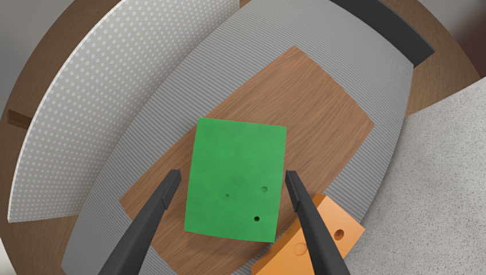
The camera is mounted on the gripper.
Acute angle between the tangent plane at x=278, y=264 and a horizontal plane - 0°
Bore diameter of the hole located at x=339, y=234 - 2.4 centimetres
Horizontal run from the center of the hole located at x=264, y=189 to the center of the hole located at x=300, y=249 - 13.7 centimetres
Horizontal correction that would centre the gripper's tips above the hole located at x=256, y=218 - 8.2 centimetres
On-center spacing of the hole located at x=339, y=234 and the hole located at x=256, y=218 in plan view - 16.9 centimetres
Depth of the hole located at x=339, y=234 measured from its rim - 1.8 centimetres
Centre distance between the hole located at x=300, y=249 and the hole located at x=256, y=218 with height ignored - 10.5 centimetres
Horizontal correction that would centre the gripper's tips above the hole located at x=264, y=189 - 5.0 centimetres
